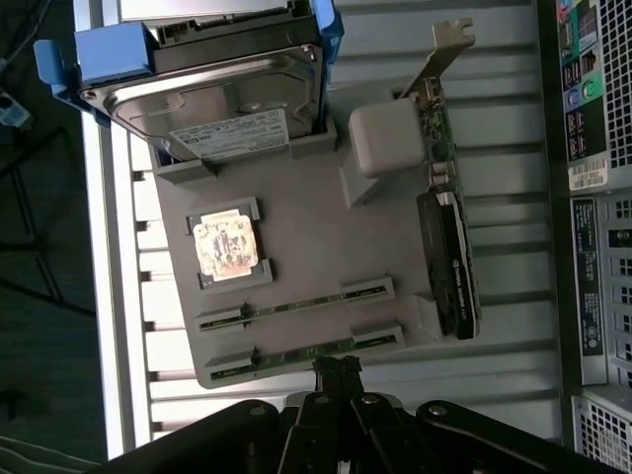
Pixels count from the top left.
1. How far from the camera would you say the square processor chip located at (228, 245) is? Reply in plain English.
Somewhere near 28.5 centimetres.
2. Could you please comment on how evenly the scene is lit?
The lighting is uneven, with bright glare on the left side of the ribbed surface and a dark area beyond it.
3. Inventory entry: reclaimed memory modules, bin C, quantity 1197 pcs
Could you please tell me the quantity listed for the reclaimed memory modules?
1197 pcs
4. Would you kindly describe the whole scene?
A grey holder on a ribbed metallic surface carries several computer parts, including a hard drive in a blue-ended bracket, a square chip, two long thin green boards and an upright circuit card. A black gripper reaches in from the bottom edge. Computer cases with ports and vents stand along the right side.
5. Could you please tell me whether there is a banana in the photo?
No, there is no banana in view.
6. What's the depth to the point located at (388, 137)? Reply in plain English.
I'd say 16.3 centimetres.
